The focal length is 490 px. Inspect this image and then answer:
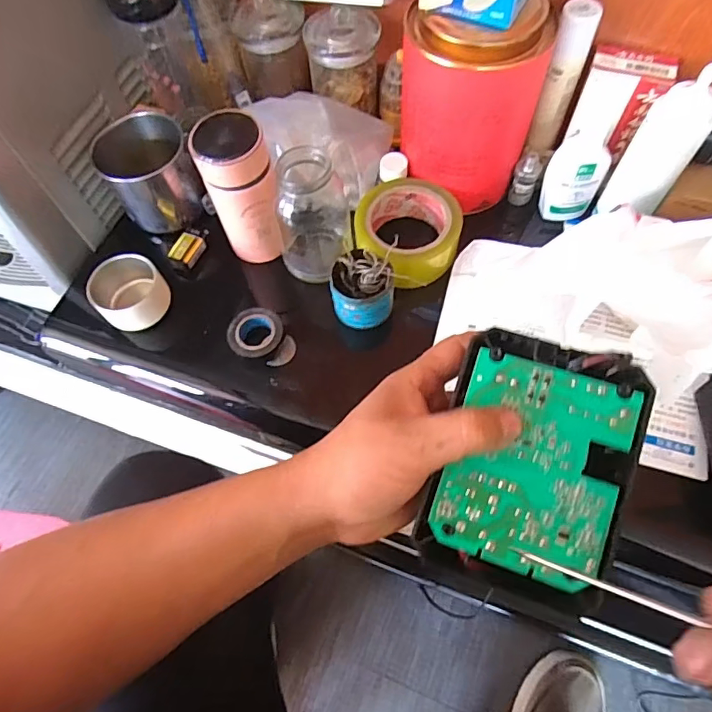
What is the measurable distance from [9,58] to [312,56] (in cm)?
26.9

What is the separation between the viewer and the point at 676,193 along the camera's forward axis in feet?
1.524

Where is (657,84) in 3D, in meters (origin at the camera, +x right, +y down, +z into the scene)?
(0.272, -0.245, 0.444)

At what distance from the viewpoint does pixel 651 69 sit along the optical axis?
1.462ft

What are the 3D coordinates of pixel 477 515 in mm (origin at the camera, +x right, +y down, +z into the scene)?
(62, 81, 250)

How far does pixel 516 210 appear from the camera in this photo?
0.557 meters

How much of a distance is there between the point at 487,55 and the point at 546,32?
2.00 inches

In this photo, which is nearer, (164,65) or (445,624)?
(164,65)

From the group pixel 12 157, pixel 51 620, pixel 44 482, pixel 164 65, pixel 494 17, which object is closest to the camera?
pixel 51 620

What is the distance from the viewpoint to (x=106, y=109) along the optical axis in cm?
51.1

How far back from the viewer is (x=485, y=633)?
0.698 m

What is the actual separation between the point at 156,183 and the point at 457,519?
439 millimetres

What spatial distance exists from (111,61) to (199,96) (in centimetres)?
9.7

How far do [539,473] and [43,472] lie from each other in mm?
903

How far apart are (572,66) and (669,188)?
0.146m

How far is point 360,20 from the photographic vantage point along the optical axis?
0.493 m

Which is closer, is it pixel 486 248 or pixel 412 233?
pixel 486 248

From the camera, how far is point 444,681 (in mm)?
689

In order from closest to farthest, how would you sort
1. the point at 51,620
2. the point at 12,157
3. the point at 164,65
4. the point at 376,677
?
1. the point at 51,620
2. the point at 12,157
3. the point at 164,65
4. the point at 376,677

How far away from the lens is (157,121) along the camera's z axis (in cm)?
51.4

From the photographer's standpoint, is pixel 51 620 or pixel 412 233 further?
pixel 412 233

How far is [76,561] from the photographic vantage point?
0.821 feet

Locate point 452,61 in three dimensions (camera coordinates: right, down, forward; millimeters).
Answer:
(82, -250, 418)
